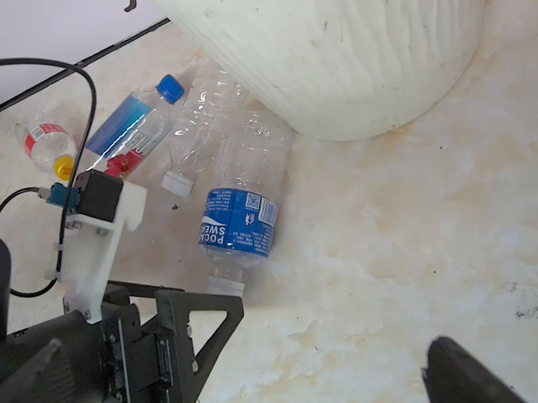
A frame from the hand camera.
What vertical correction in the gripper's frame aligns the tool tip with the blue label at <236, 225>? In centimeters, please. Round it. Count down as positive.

10

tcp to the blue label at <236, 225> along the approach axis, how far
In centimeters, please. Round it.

18

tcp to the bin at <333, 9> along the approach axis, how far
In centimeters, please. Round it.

14

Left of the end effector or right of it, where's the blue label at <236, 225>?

left

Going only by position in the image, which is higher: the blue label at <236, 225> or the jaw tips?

the blue label at <236, 225>

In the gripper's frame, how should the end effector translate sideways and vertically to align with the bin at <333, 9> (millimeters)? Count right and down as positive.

[44, -65]

